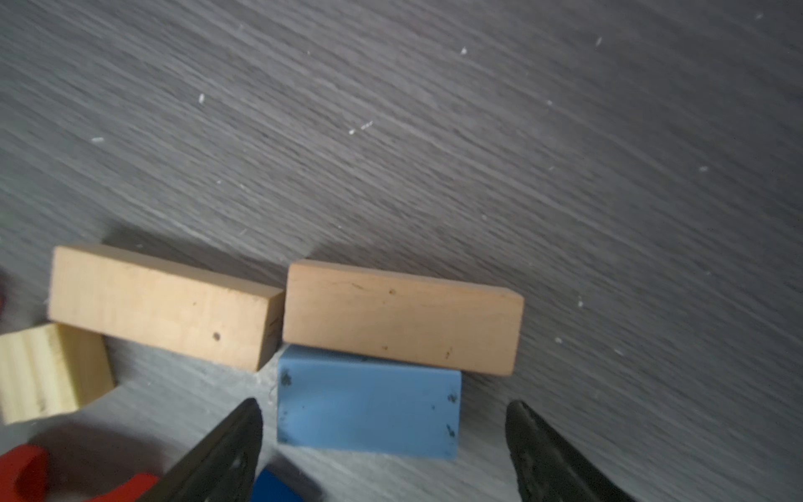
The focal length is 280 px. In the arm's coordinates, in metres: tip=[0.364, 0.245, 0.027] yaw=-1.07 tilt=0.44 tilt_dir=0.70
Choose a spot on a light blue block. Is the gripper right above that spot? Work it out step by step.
Light blue block: pixel (369, 409)
Where the gripper would land: (385, 412)
Error right in the picture ~ -0.005 m
Error up in the picture ~ 0.004 m
Picture right, in the arm's axes = (cos(yaw), sin(yaw)) = (cos(-1.07), sin(-1.07)) = (0.480, -0.877)
Picture up, in the arm's axes = (-sin(yaw), cos(yaw)) = (0.877, 0.480)
Move = error right * picture right + error up * picture up = -0.005 * (0.480, -0.877) + 0.004 * (0.877, 0.480) = (0.001, 0.006) m
Goal = tip + move = (0.364, 0.245) + (0.001, 0.006) = (0.365, 0.251) m
Length of the move = sqrt(0.001**2 + 0.006**2) = 0.006 m
Lined up (within 0.02 m)? 0.006 < 0.02, so yes
